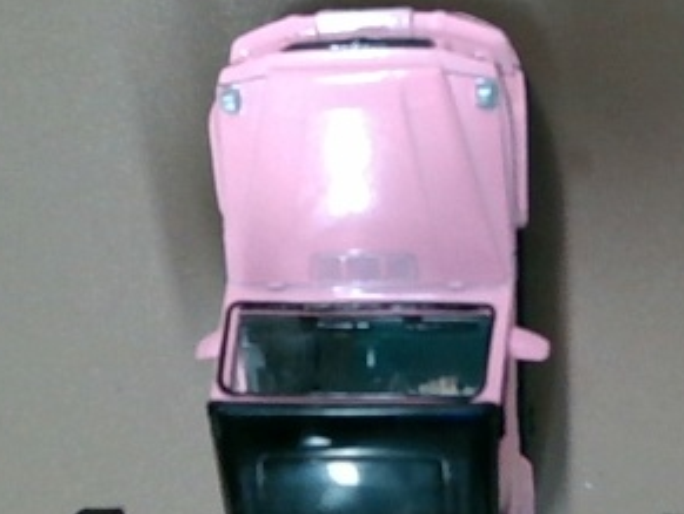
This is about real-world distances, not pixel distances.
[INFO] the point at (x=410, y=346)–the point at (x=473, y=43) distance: 2 inches
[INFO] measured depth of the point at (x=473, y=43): 6 inches
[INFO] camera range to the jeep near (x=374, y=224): 6 inches
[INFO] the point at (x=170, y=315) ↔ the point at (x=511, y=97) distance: 3 inches
